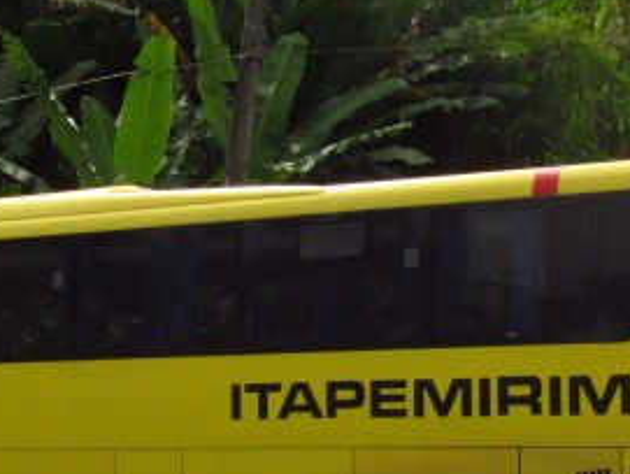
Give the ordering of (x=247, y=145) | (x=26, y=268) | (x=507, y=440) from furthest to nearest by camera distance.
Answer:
(x=247, y=145), (x=26, y=268), (x=507, y=440)

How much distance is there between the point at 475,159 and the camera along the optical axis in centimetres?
2711

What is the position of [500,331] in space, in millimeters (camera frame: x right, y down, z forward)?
(1267, 644, 12514)

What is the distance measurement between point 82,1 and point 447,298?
50.3 ft

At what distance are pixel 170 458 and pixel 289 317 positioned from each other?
4.80ft

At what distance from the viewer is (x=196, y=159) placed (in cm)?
2489

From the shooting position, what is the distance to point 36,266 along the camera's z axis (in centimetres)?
1452

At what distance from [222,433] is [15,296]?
2.24 metres

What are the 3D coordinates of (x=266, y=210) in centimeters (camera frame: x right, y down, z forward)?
(-36, -20, 1363)

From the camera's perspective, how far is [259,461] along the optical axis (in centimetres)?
1335

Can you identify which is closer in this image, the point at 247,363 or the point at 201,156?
the point at 247,363

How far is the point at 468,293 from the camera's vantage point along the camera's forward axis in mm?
12664

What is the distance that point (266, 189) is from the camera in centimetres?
1378

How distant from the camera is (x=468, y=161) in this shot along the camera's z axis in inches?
1068

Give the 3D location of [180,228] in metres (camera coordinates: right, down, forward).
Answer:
(-1.03, -0.06, 13.95)

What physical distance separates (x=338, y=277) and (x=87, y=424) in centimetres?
245

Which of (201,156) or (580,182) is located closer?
(580,182)

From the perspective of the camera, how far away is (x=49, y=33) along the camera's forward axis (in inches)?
1090

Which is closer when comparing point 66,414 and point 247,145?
point 66,414

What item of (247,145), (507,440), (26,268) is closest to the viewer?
(507,440)

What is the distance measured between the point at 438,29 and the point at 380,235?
1579cm

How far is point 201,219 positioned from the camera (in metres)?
13.9

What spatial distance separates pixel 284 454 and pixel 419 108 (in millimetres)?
12354
